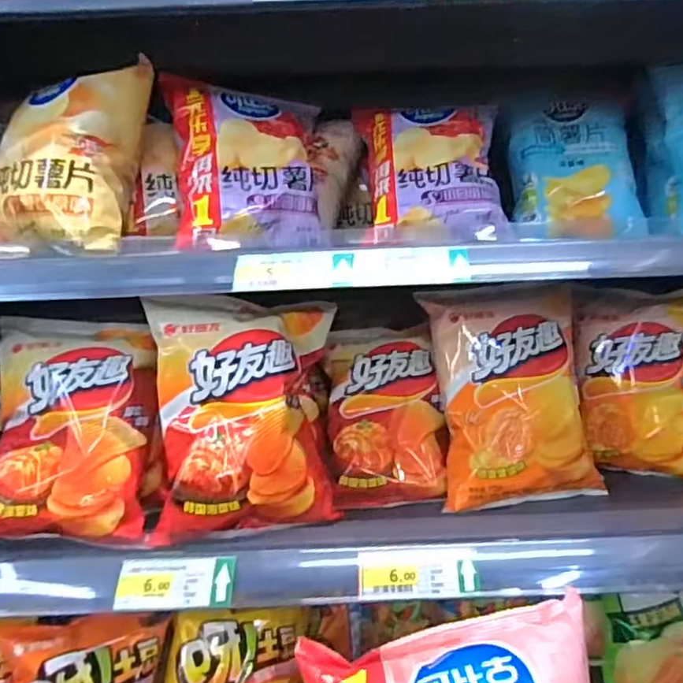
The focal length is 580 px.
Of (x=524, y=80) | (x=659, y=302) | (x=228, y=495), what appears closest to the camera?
(x=228, y=495)

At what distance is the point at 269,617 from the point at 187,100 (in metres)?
0.512

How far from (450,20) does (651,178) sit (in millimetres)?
322

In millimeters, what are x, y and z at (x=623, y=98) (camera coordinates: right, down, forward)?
(357, -308, 692)

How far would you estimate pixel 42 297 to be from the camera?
0.585 m

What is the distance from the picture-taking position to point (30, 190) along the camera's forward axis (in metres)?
0.520

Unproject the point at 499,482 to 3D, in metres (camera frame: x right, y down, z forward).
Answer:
(0.151, 0.132, 0.548)

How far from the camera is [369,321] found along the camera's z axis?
899 mm

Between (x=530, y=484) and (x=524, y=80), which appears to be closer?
(x=530, y=484)

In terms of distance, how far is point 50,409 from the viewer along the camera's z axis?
1.839 feet

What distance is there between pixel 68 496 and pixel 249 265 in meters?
0.251

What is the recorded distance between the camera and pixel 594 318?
0.637 meters

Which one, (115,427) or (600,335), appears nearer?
(115,427)

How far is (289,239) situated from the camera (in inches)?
22.54

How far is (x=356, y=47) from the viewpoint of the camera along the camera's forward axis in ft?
2.429

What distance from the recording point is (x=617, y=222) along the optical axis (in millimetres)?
613

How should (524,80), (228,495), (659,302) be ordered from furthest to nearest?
(524,80) > (659,302) > (228,495)

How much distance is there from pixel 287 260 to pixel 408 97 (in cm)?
42.1

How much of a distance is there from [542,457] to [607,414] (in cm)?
12.2

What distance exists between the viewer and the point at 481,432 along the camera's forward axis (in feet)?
1.832

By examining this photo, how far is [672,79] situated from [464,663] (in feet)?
2.052

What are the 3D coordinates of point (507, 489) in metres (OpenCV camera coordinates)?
(0.160, 0.140, 0.550)

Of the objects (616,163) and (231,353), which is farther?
(616,163)
